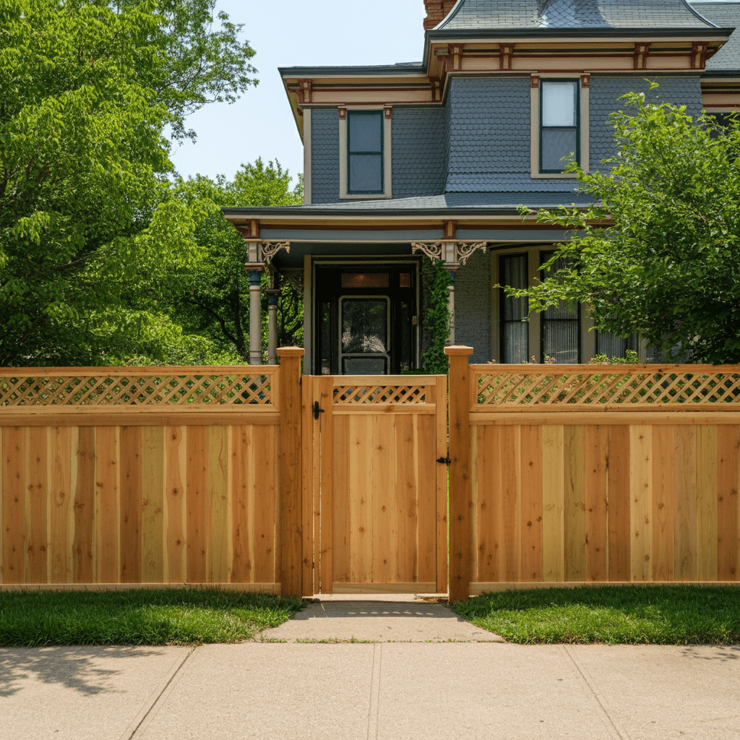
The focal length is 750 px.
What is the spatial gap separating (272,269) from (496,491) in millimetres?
10946

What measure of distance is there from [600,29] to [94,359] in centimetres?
1196

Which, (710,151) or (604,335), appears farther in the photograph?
(604,335)

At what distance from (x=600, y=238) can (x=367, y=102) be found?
10.6 metres

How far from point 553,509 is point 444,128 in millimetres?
12256

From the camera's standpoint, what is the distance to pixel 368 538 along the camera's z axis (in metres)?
5.86

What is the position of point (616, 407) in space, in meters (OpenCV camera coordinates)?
(1.94, 0.30, 5.93)

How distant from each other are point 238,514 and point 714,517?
3.75 m

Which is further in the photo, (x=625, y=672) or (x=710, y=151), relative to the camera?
(x=710, y=151)

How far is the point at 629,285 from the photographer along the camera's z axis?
21.1 feet

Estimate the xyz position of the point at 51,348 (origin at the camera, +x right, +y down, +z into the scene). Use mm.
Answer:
(-3529, -236, 8312)

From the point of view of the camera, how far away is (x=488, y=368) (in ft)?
19.3

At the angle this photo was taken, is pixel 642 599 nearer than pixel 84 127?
Yes

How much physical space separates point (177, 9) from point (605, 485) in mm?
23000

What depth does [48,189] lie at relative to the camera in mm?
7453

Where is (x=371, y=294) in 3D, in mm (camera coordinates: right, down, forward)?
(23, -1619, 16078)

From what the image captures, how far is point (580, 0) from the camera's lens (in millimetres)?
16016

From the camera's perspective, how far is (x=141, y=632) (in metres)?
4.93

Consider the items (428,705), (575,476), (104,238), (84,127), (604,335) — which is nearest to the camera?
(428,705)

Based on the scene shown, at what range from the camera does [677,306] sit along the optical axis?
626 cm

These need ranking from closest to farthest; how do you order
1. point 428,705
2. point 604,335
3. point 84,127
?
point 428,705
point 84,127
point 604,335

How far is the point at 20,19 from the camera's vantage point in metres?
7.51

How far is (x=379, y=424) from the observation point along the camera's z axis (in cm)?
593
